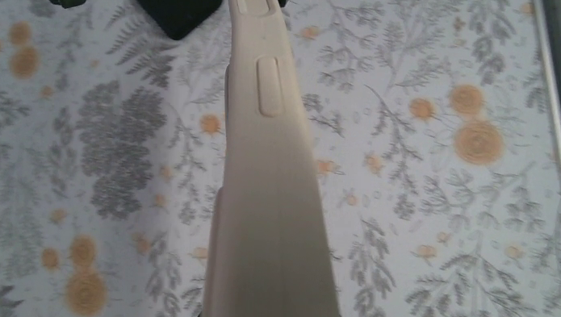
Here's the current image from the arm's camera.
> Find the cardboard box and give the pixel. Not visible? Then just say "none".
none
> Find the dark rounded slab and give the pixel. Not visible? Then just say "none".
(169, 2)
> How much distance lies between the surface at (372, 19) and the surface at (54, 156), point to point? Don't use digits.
three hundred sixty-seven millimetres
